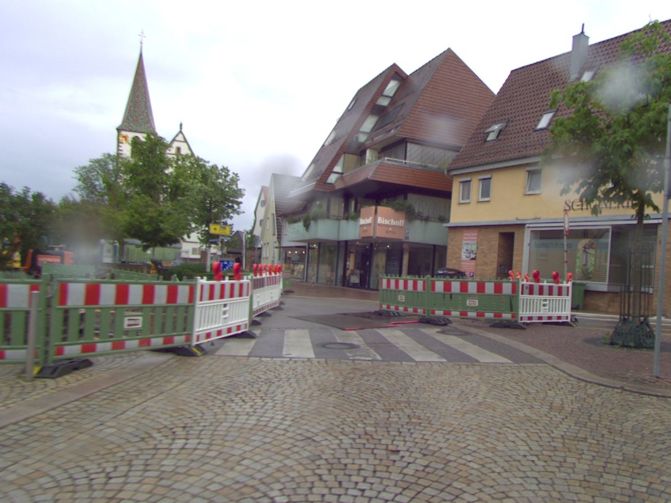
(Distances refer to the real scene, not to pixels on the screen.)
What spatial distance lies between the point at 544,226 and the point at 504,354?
15396 mm

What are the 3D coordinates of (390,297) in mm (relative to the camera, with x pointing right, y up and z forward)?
(1523, -1236, 14422)

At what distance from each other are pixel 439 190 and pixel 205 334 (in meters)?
24.8

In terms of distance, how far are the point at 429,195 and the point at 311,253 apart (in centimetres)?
1224

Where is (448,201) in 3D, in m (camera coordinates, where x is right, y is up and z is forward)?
(6.89, 2.88, 31.83)

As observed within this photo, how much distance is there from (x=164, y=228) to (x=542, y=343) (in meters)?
25.1

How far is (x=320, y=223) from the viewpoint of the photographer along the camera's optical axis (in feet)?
110

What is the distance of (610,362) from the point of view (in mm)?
7617

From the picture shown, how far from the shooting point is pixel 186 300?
7576 mm

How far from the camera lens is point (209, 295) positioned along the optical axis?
8162mm

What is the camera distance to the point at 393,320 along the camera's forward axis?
46.6 ft

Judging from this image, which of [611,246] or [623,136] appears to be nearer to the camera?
[623,136]

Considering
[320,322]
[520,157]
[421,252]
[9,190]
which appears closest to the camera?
[320,322]

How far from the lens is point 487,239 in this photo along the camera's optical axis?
24765 millimetres

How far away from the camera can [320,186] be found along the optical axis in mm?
34408

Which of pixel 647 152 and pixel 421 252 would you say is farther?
pixel 421 252

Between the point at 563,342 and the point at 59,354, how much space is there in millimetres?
8078

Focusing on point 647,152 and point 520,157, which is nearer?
point 647,152

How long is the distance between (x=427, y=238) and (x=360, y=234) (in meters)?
3.82

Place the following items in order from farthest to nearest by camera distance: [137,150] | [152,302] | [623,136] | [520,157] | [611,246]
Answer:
[137,150] > [520,157] > [611,246] > [623,136] > [152,302]

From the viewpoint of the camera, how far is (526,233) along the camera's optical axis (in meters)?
23.0

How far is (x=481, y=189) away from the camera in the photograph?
1002 inches

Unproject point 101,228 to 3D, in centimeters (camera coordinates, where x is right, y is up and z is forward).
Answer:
(-1642, 153, 3750)
